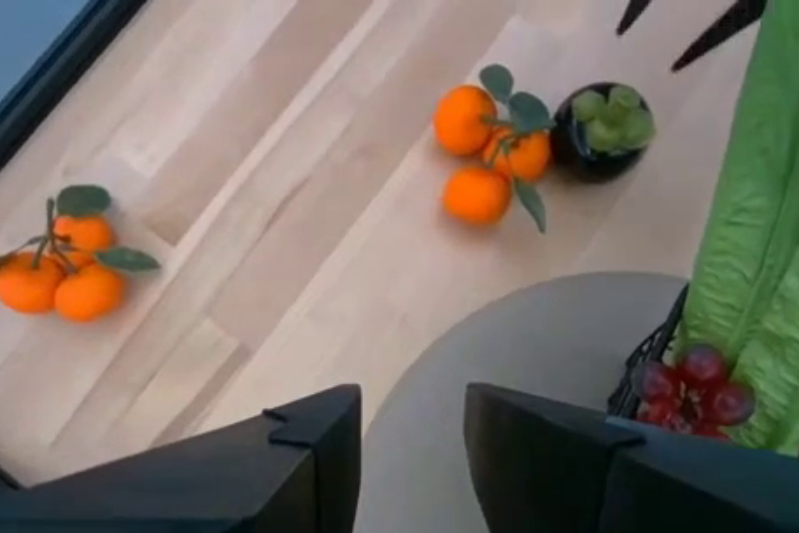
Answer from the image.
From the camera's view, to which side is the red fruit at 701,367 displaced from the gripper, left or right? Right
Sweeping a ruler's edge bottom-to-top across the picture, which object does it meet first, the green leaf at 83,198 or the red fruit at 701,367? The red fruit
Is it true or false that the green leaf lies on the side of the red fruit at 701,367 opposite the left? False
Which image half, left or right, should the arm drop a lid in so it is on the other side from the green leaf? Right
Would it be accurate to say the green leaf is farther from the camera than the red fruit at 701,367? Yes
